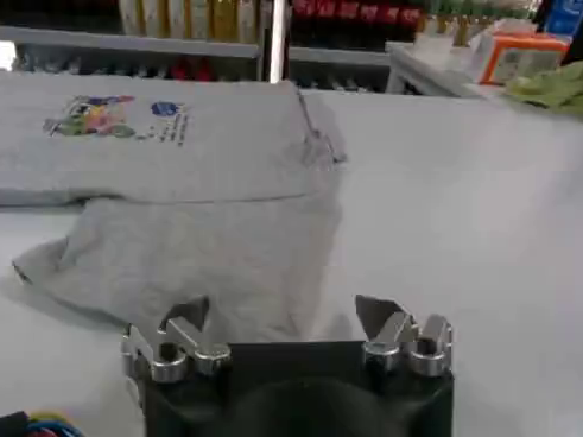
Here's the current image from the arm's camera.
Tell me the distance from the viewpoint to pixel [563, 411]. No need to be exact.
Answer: Pixel [563, 411] sits about 199 mm away.
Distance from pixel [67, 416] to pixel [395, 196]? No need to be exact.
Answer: approx 300 mm
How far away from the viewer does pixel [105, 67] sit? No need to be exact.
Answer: 1381 mm or so.
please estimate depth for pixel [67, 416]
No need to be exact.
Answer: It's roughly 164 mm from the lens.
